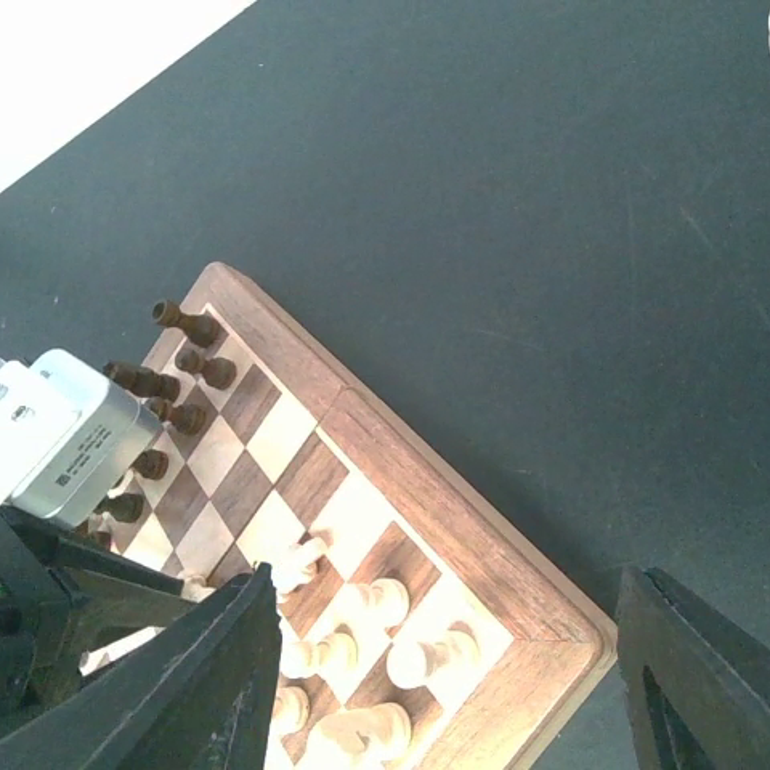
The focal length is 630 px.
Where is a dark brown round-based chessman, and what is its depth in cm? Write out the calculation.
Position in the image: (202, 329)
Edges: (156, 305), (217, 337)
Apparent span = √((217 − 156)² + (337 − 305)²) = 69 px
Physical span ≈ 3.3 cm
Distance = focal length × physical span / apparent span = 630 × 3.3 / 69 = 30.1 cm
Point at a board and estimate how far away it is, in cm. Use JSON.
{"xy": [299, 456], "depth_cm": 26.9}
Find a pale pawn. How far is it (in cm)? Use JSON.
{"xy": [363, 737], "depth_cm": 18.9}
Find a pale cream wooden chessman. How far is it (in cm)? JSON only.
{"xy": [413, 661], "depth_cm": 17.9}
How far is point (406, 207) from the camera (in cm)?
31.6
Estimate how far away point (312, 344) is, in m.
0.296
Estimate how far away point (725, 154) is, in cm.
23.3
